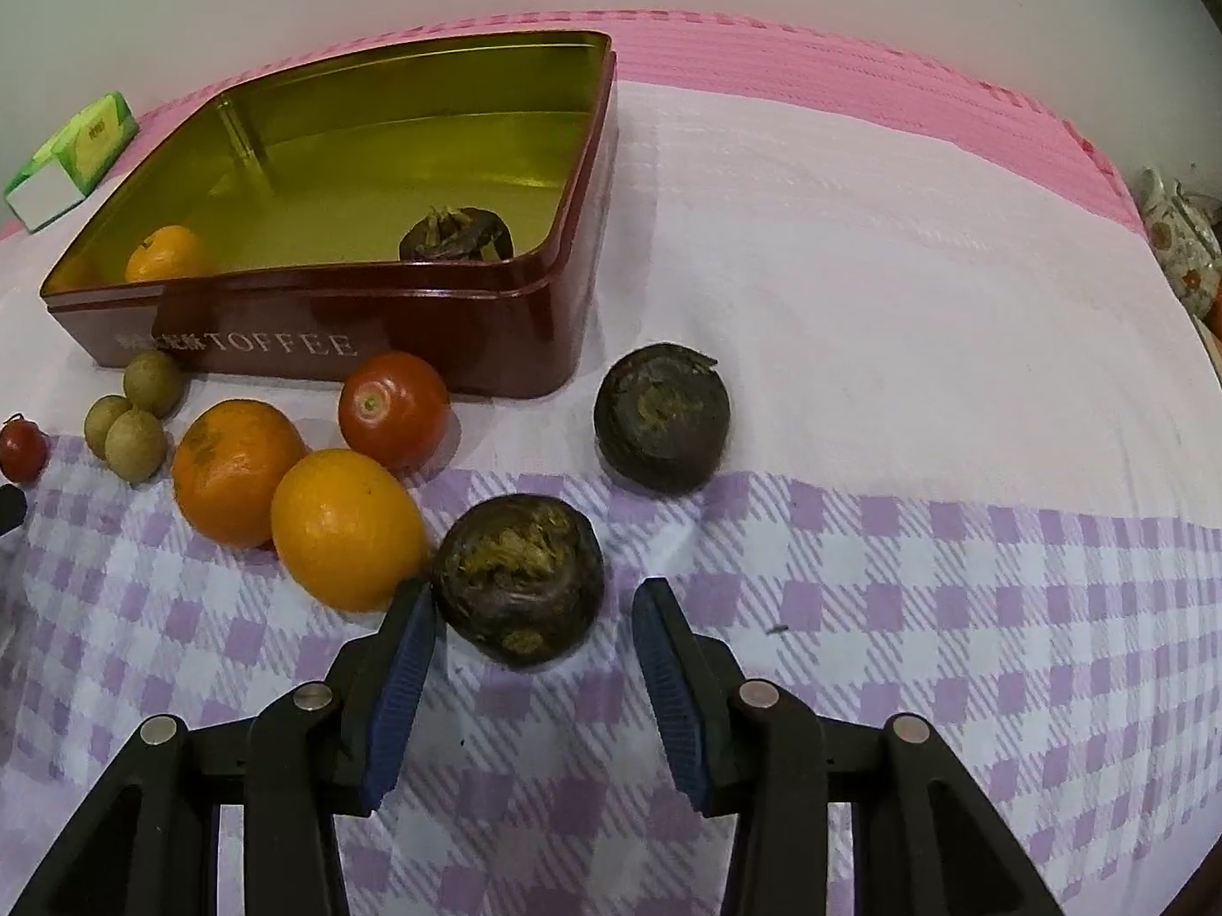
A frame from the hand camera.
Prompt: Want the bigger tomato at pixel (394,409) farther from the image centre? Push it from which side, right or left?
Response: right

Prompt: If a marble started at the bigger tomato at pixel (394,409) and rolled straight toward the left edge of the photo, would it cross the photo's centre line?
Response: no

